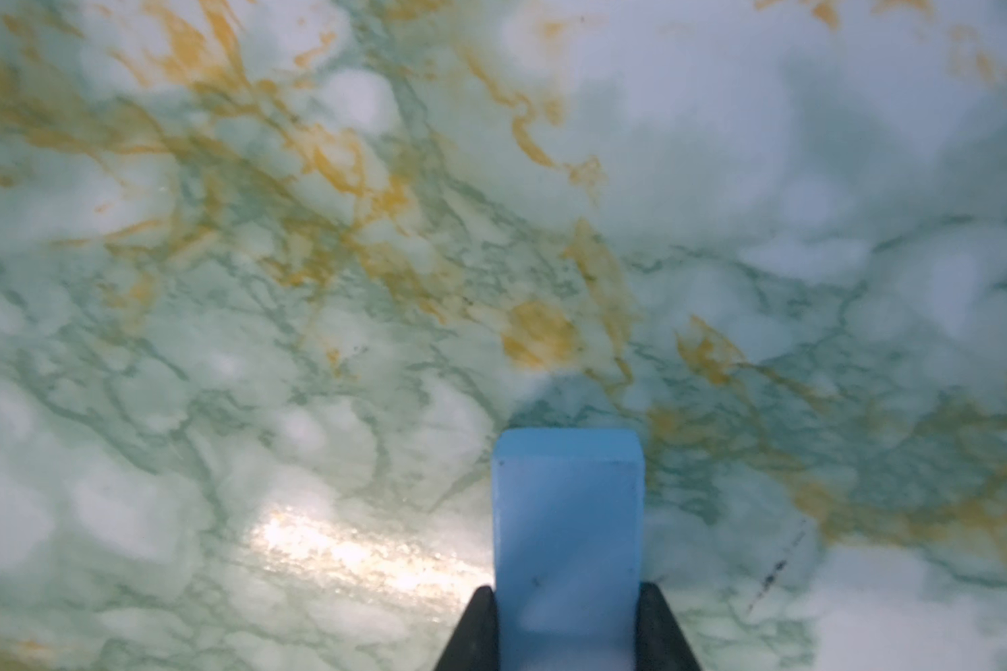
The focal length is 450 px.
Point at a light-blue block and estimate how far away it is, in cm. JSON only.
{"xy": [566, 476], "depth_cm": 8.2}
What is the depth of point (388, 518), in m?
0.105
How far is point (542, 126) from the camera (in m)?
0.088
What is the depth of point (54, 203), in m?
0.096
